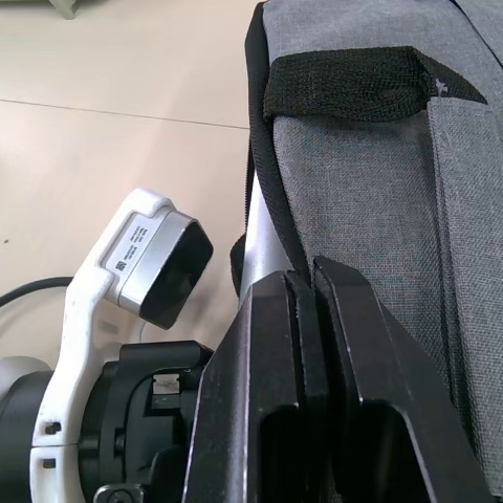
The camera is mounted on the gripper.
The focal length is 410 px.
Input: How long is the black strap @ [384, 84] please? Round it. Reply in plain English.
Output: close to 6 cm
